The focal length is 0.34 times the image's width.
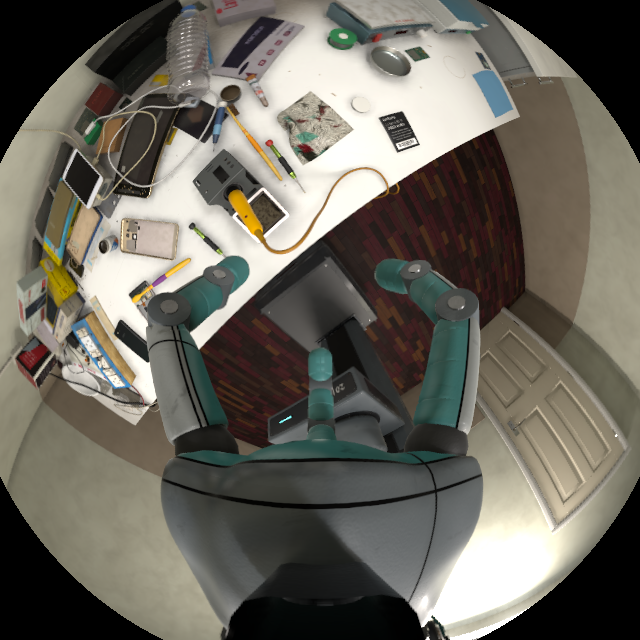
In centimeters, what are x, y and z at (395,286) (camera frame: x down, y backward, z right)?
(-1.8, -10.7, 4.0)

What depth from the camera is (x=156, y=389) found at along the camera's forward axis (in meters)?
0.048

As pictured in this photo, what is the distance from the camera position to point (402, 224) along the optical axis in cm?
113.2

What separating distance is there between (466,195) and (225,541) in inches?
66.88

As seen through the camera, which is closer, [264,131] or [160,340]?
[160,340]

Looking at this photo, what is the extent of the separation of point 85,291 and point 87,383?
18.92 inches

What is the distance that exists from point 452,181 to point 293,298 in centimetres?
126.0

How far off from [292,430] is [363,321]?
2.546 ft

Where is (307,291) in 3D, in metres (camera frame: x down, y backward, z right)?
(-0.133, -0.995, -0.058)

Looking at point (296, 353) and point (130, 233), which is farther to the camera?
point (296, 353)

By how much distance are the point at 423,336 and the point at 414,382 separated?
0.624m

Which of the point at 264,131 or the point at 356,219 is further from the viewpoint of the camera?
the point at 356,219

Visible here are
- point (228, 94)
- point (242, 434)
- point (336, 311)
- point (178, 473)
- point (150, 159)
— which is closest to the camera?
point (178, 473)

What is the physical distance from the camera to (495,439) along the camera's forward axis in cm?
117.1

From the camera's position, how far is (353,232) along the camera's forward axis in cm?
112.3

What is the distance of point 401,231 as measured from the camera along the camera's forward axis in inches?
45.49

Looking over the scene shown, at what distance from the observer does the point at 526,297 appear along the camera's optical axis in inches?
63.72

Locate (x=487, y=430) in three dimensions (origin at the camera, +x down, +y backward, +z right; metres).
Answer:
(0.949, -1.273, 1.438)

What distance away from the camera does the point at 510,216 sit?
115.9cm

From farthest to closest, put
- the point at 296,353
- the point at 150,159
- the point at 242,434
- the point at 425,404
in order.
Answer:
the point at 242,434 > the point at 296,353 > the point at 150,159 > the point at 425,404

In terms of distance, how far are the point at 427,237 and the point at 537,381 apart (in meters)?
1.562

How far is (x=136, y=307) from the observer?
38.1 centimetres

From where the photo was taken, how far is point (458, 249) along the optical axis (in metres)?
1.273
